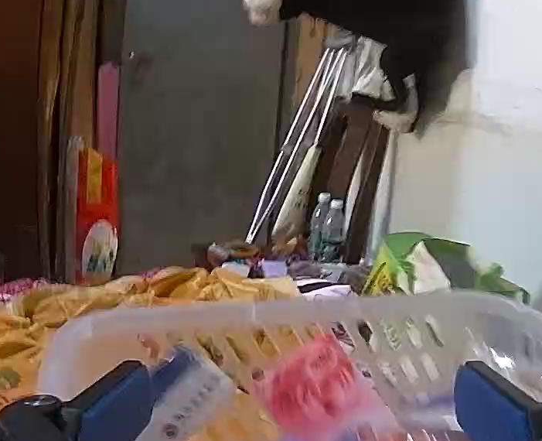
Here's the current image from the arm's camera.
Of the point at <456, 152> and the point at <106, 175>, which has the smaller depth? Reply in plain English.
Looks like the point at <456, 152>.

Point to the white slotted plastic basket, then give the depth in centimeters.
<318, 309>, 34 cm

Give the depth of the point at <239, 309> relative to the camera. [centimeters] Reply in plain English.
Maybe 33 cm.

